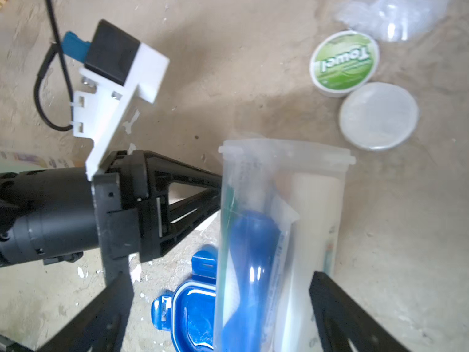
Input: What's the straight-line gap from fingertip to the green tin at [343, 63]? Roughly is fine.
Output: about 17 centimeters
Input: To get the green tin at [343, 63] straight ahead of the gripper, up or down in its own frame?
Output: up
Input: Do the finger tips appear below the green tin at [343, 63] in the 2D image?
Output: yes
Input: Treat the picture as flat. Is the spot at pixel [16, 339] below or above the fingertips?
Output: below
